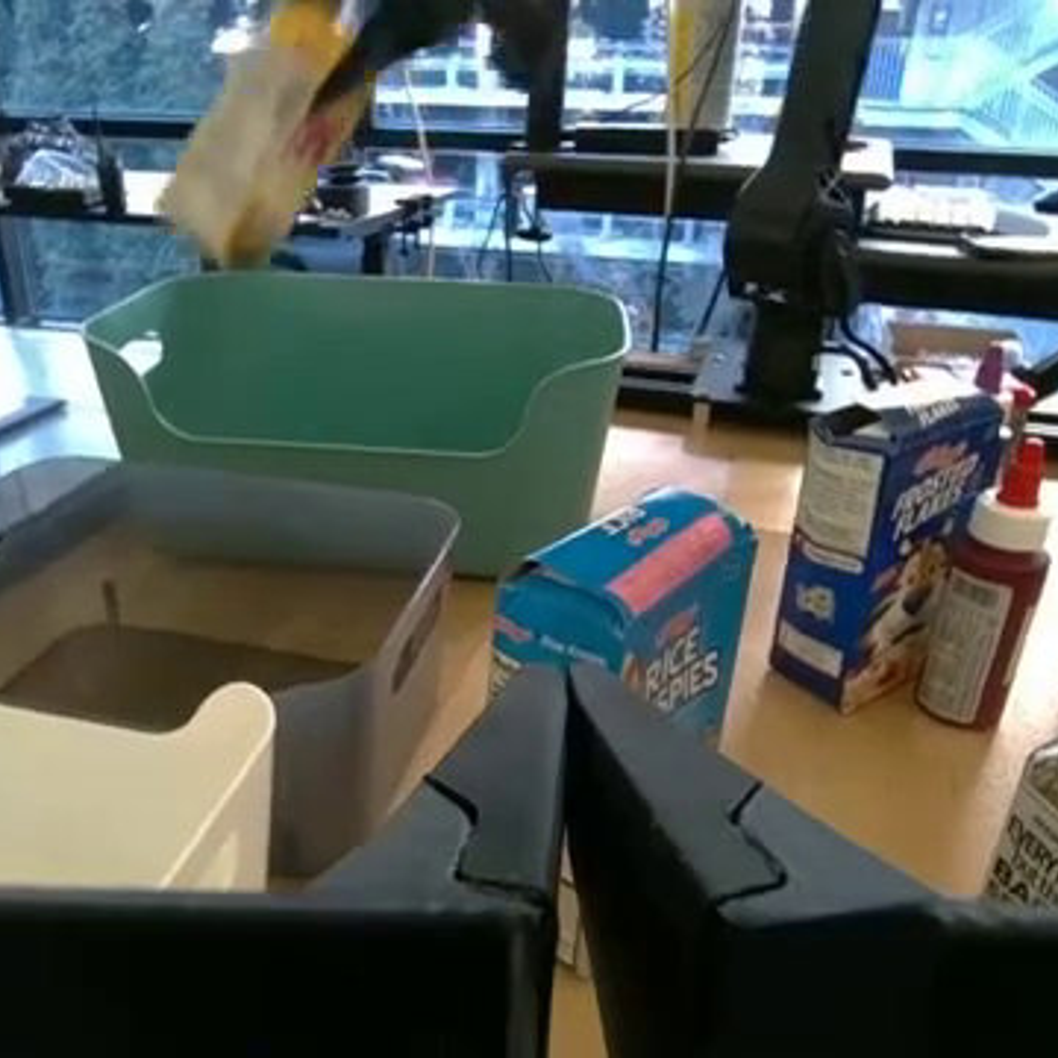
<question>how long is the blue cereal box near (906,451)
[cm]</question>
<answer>About 13.4cm</answer>
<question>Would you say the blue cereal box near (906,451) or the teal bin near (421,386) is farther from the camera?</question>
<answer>The teal bin</answer>
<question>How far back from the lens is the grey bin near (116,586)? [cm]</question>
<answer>About 44.5cm</answer>
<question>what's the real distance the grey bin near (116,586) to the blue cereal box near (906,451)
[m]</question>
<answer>About 0.345m</answer>
